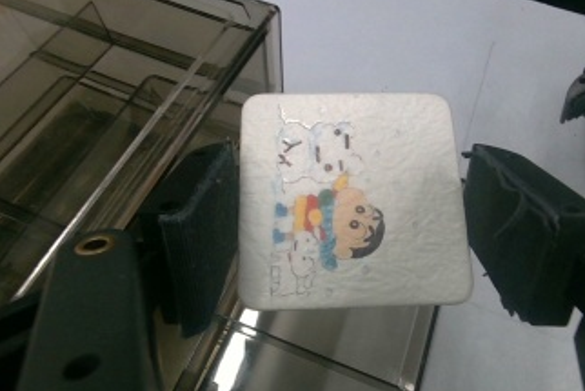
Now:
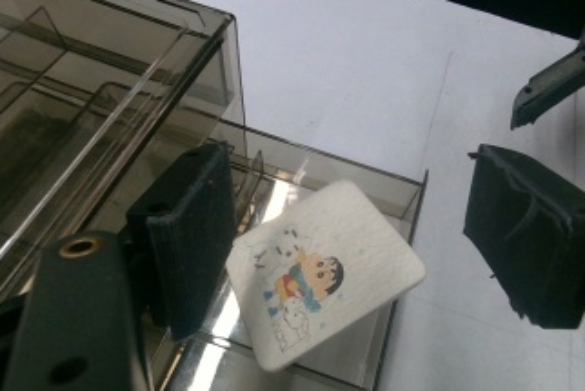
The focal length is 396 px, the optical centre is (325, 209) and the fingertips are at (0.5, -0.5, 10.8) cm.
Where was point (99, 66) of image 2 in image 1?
[143, 59]
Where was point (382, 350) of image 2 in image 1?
[424, 353]
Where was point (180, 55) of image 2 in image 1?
[225, 48]
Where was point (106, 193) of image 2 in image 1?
[154, 186]
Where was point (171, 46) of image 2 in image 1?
[216, 39]
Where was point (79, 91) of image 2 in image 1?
[124, 85]
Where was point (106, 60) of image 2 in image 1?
[149, 55]
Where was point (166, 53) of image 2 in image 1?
[211, 47]
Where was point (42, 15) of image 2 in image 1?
[91, 10]
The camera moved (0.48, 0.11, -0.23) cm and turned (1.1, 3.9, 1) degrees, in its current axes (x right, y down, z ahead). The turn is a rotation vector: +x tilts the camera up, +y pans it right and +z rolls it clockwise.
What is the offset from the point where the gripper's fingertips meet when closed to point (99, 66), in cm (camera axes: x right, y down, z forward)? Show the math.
In image 1: (143, 59)
Lens distortion: small
Corrected for the turn = (143, 59) rotated by (-1.1, -3.9, -1) degrees = (108, 66)
Parallax in x = 108 - 99 = 9 px, too small to triangulate
Depth ≈ 14.9 cm
Right of the camera = (x - centre x) × depth / focal length = (99 - 325) × 14.9 / 396 = -8.5 cm
Down from the camera = (y - centre y) × depth / focal length = (66 - 209) × 14.9 / 396 = -5.4 cm
From the fingertips = (right, down, depth) - fingertips = (-8.5, -5.4, 14.9) - (0.5, -0.5, 10.8) = (-9.0, -4.9, 4.1) cm
Between the fingers? no
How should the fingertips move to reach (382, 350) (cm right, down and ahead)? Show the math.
In image 1: (424, 353)
Lens distortion: small
Corrected for the turn = (424, 353) rotated by (-1.1, -3.9, -1) degrees = (399, 358)
Parallax in x = 399 - 382 = 17 px
Pixels from centre = 399 - 325 = 74 px
Depth = (focal length × move right - pixels from centre × move ahead) / parallax = (396 × 0.48 - 74 × (-0.23)) / 17 = (190.08 - (-17.02)) / 17 = 207.1 / 17 = 12.2 cm
Right of the camera = (x - centre x) × depth / focal length = (382 - 325) × 12.2 / 396 = 1.8 cm
Down from the camera = (y - centre y) × depth / focal length = (350 - 209) × 12.2 / 396 = 4.3 cm
From the fingertips = (right, down, depth) - fingertips = (1.8, 4.3, 12.2) - (0.5, -0.5, 10.8) = (1.3, 4.8, 1.4) cm
Between the fingers? no
